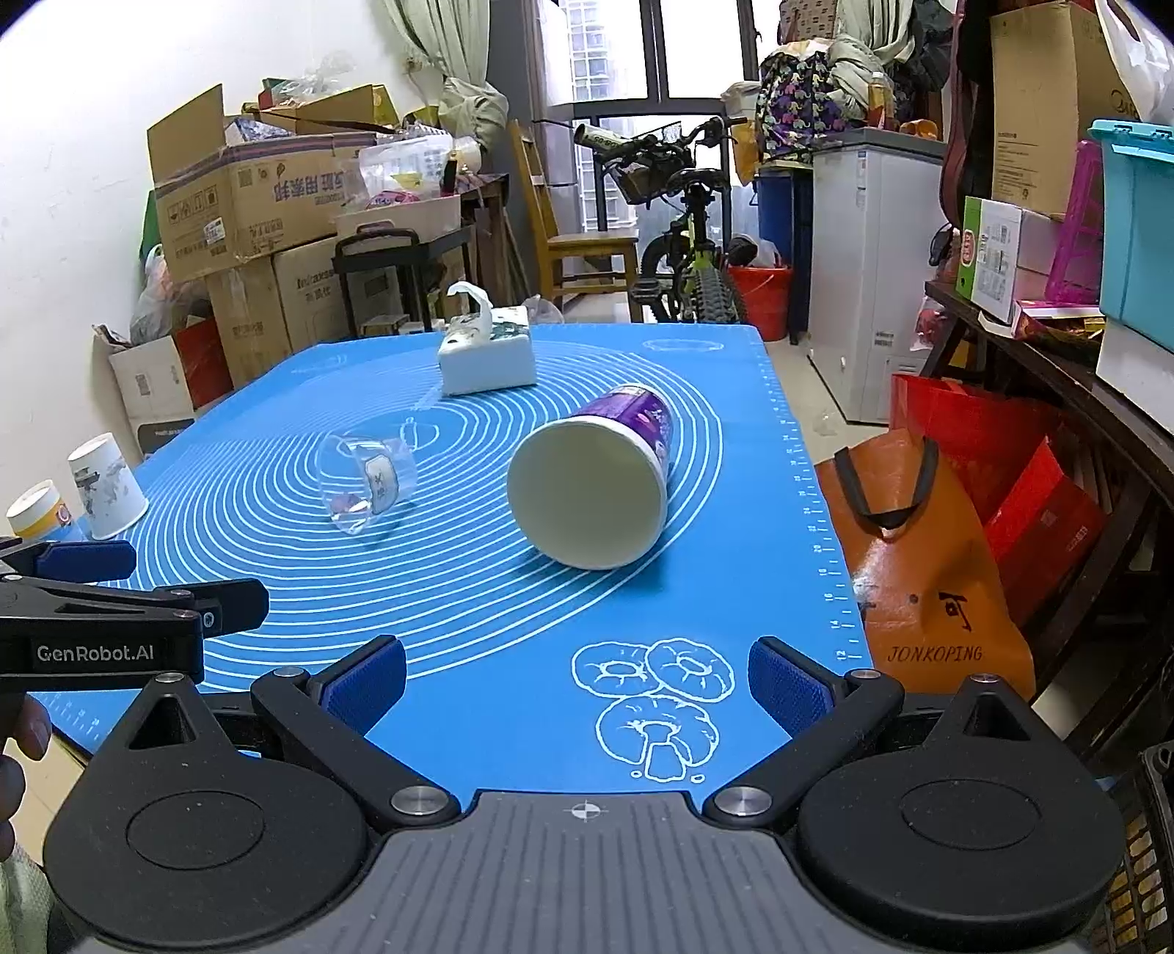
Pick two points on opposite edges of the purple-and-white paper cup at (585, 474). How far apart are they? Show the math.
Real size ≈ 7.7 cm
Endpoints: (509, 468), (666, 481)
Size in pixels = √((666 − 509)² + (481 − 468)²) = 158 px
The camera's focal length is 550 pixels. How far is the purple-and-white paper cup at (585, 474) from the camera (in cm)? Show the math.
Depth = focal length × real size / size in pixels = 550 × 7.7 / 158 = 26.8 cm
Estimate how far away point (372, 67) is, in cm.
138.5
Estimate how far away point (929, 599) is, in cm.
53.4
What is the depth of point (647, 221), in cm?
175.9
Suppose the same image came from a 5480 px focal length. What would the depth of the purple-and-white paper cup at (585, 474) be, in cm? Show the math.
Depth = focal length × real size / size in pixels = 5480 × 7.7 / 158 = 267.1 cm
